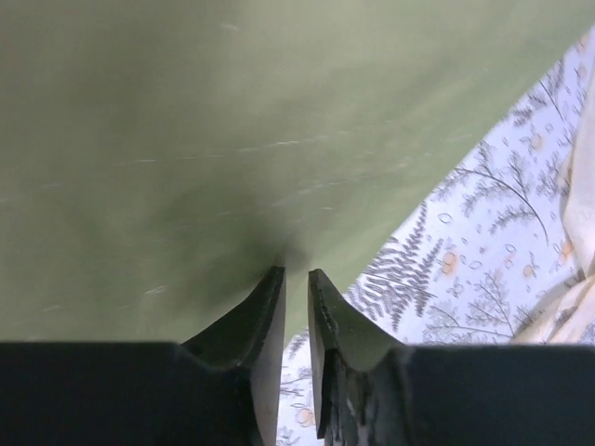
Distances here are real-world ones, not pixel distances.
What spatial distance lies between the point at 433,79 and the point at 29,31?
167 millimetres

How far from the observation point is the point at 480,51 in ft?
0.682

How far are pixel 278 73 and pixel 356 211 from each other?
0.077 meters

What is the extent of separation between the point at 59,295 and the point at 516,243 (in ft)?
0.865

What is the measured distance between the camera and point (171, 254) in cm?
16.5

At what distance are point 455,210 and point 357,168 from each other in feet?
0.261

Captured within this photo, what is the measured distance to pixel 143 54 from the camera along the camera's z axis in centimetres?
13.8

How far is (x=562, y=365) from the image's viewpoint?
3.2 cm

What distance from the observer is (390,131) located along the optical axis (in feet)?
0.640

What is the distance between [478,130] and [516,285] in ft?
0.391

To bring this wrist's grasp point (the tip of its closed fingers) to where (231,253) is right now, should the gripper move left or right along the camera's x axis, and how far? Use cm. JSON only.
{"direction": "left", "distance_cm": 2.9}

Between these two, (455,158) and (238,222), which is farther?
(455,158)

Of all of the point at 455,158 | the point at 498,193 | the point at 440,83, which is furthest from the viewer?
the point at 498,193

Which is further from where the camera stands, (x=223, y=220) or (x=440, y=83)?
(x=440, y=83)

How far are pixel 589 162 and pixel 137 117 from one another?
0.296m

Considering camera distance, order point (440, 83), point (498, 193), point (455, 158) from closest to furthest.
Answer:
point (440, 83) < point (455, 158) < point (498, 193)

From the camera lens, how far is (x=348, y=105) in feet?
0.587

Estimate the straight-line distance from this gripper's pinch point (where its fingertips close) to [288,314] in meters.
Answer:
0.057

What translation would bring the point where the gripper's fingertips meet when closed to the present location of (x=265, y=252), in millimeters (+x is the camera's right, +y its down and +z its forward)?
(-14, -7, 35)

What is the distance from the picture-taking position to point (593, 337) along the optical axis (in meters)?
0.340

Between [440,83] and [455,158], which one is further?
[455,158]

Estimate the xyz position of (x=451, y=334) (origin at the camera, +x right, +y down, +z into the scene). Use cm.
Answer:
(10.0, 7.3, 26.1)

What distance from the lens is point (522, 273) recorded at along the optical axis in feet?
0.910

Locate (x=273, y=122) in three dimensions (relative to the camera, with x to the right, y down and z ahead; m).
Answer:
(-0.010, -0.041, 0.165)

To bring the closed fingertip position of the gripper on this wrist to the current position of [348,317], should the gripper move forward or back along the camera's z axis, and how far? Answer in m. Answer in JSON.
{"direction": "back", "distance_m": 0.054}

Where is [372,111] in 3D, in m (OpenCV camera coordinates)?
(0.035, -0.051, 0.186)

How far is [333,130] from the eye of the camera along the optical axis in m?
0.180
